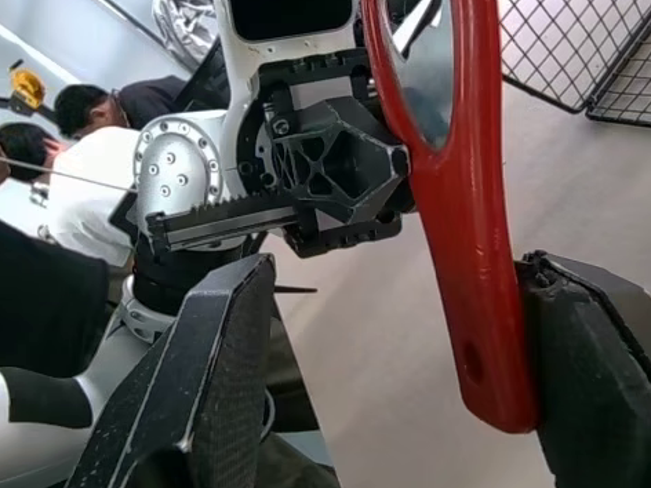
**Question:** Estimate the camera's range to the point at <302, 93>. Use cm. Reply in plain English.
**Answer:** The distance from the camera to the point at <302, 93> is 16.5 cm.

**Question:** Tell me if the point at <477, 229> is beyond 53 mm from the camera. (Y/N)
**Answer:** Y

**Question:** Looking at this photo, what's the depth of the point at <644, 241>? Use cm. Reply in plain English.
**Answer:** The camera sees the point at <644, 241> at a depth of 24.7 cm.

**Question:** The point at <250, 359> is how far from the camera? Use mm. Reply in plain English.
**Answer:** Looking through the camera, the point at <250, 359> is about 84 mm away.

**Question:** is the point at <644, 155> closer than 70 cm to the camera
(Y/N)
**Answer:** Y

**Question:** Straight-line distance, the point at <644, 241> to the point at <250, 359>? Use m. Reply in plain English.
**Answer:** The 3D distance between the point at <644, 241> and the point at <250, 359> comes to 0.228 m.

